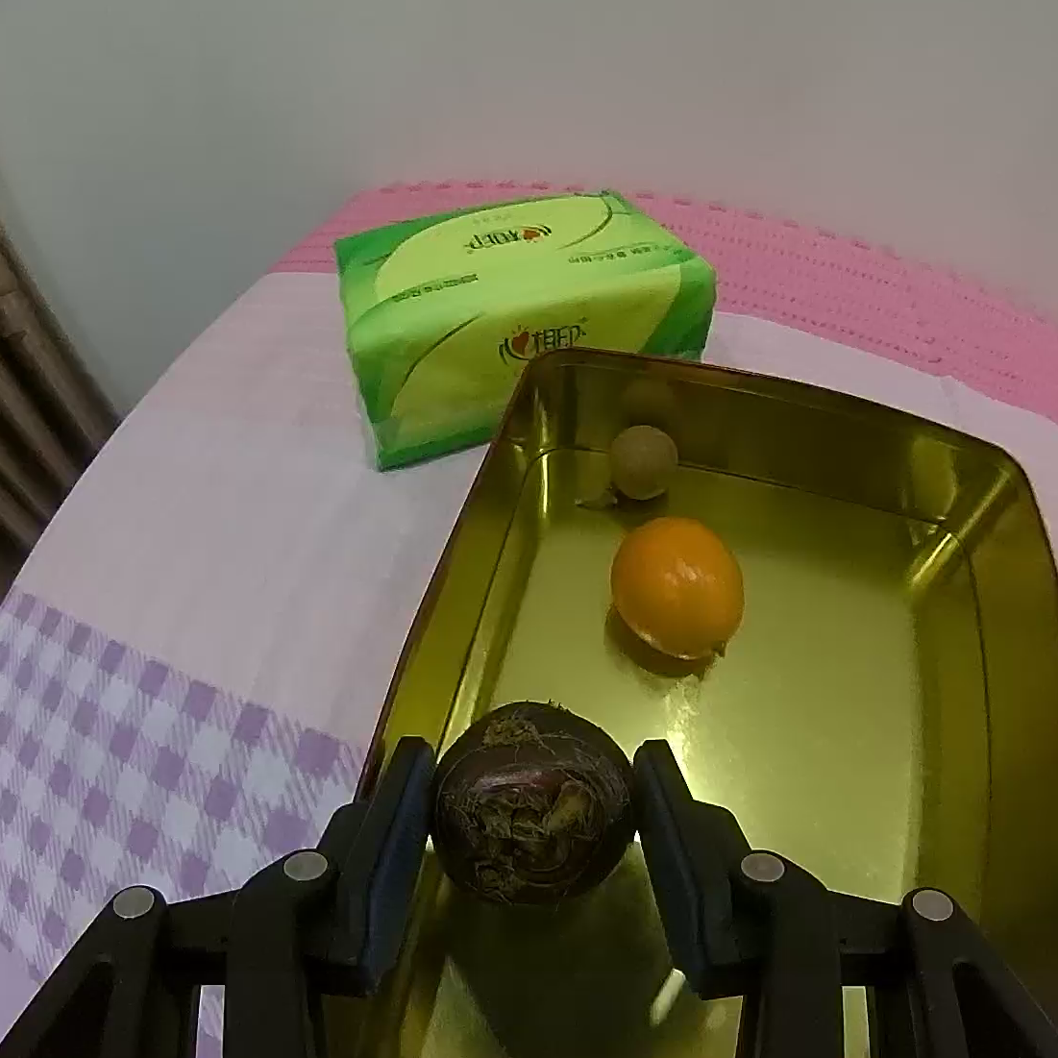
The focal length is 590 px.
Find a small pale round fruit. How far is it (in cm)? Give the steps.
Location: (645, 461)
Opposite edges: (643, 425), (643, 501)
Apparent size = 501 - 425 = 76 px
Actual size ~ 2.6 cm
Distance = focal length * actual size / apparent size = 590 * 2.6 / 76 = 20.2 cm
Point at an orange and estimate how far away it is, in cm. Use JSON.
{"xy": [678, 586], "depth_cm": 15.4}
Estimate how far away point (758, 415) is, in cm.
17.9
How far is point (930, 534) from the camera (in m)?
0.191
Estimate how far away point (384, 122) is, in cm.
33.8
